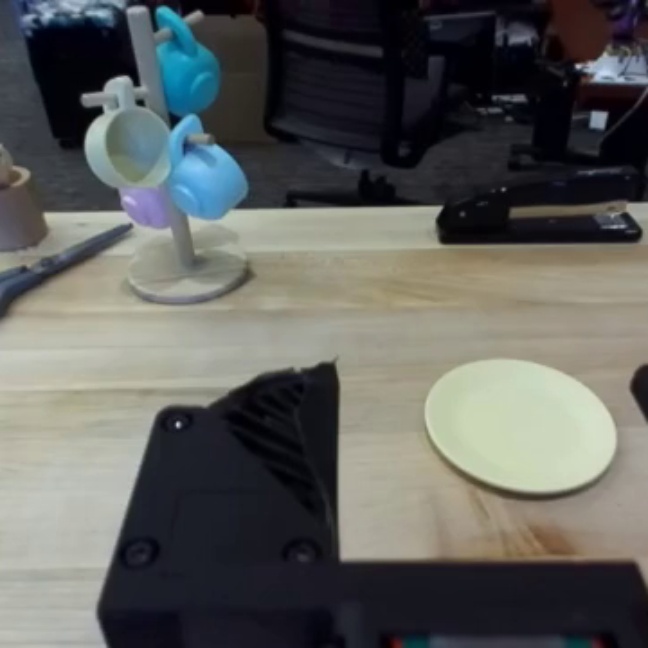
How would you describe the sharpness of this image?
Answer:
The image is somewhat soft and lacks fine detail, although the main objects remain recognisable.
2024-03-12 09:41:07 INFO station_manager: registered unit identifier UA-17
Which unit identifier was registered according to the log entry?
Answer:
The registered unit identifier was UA-17.
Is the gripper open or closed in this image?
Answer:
It appears to be open.
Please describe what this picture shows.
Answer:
The picture shows a black gripper above a light wooden table holding a pale yellow plate, a stand with pastel-coloured cups, a black stapler, a pair of scissors and a roll of tape, with an office chair in the background.
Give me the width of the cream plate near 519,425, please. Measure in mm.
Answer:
115
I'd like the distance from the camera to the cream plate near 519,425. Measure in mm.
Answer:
407
